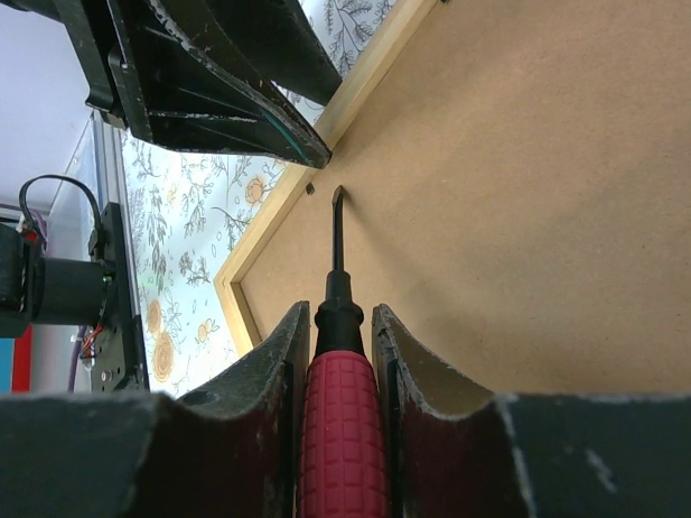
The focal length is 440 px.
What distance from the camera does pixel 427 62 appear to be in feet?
0.610

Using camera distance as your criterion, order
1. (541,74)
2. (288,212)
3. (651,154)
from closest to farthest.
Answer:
(651,154) < (541,74) < (288,212)

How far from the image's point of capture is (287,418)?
0.083m

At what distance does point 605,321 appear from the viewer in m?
0.126

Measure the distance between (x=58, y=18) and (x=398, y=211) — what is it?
150mm

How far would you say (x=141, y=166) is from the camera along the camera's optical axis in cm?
44.1

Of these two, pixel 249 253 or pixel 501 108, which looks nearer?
pixel 501 108

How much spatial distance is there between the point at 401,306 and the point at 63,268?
35.1 centimetres

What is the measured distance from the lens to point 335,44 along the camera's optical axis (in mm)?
246

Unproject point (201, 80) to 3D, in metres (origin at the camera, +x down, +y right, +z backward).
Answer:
(-0.072, -0.058, -0.176)

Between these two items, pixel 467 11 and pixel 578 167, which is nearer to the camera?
pixel 578 167

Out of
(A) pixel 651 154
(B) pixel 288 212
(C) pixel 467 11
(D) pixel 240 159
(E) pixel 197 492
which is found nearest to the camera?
(E) pixel 197 492

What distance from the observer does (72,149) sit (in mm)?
647

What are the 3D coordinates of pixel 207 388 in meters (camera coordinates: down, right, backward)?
(0.024, -0.026, -0.082)

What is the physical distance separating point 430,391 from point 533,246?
0.282 feet

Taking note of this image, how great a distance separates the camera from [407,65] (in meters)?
0.194

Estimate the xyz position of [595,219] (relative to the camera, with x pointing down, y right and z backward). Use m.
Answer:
(-0.012, 0.076, -0.132)

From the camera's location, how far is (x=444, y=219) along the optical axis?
17.0 centimetres

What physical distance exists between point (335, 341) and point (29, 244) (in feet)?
1.252

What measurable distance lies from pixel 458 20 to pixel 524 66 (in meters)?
0.040

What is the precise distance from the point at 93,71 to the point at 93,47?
14 mm

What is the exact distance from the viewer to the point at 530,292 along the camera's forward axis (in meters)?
0.143

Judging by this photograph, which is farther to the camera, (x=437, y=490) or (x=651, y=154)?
(x=651, y=154)
